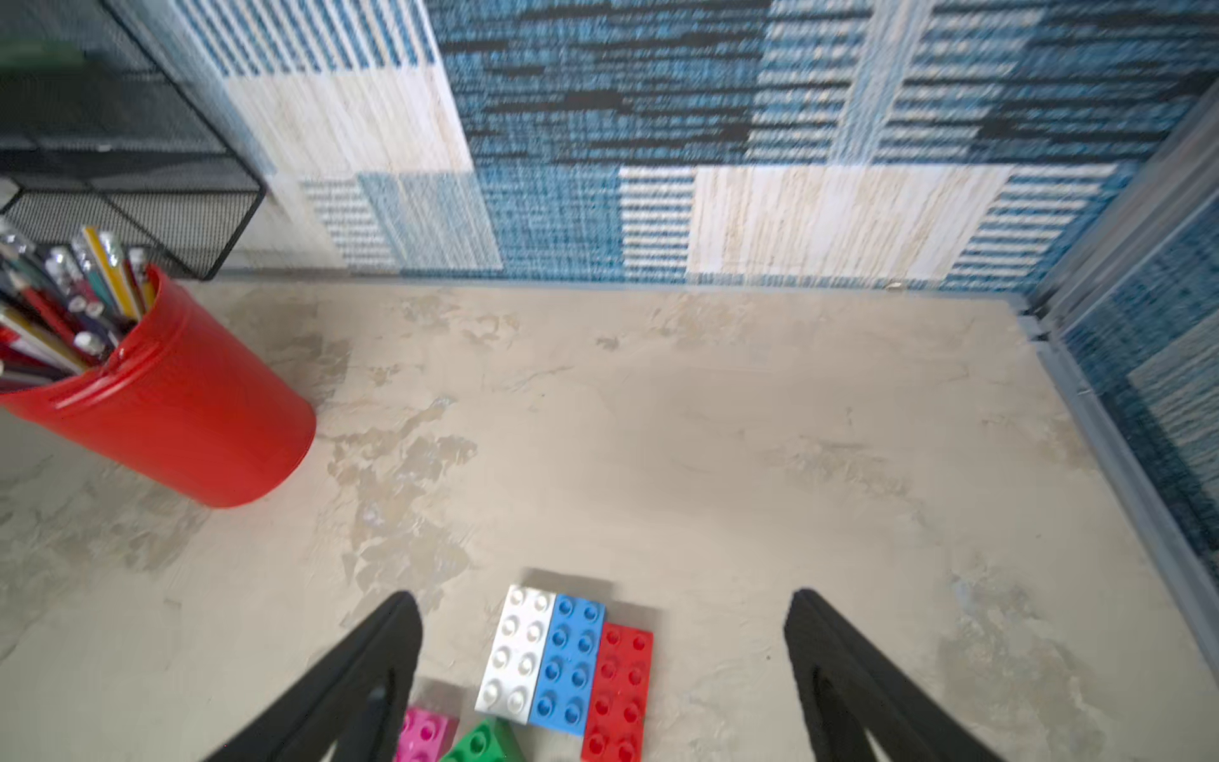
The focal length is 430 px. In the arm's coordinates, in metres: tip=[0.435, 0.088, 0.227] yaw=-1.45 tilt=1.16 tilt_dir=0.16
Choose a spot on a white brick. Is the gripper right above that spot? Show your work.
White brick: at (517, 654)
Spot straight below the gripper: (630, 705)
Error right in the picture ≈ -0.069 m
Error up in the picture ≈ 0.024 m
Picture right, in the arm's axes = (cos(yaw), sin(yaw)) = (cos(-1.45), sin(-1.45)) = (0.121, -0.993)
Picture up, in the arm's axes = (-sin(yaw), cos(yaw)) = (0.993, 0.121)
Move = error right × picture right + error up × picture up = -0.069 × (0.121, -0.993) + 0.024 × (0.993, 0.121) = (0.015, 0.071) m
New position = tip + move = (0.435, 0.088) + (0.015, 0.071) = (0.450, 0.159) m
Length of the move = √(0.015² + 0.071²) = 0.073 m
Lined up (within 0.02 m)? 0.073 ≥ 0.02, so no
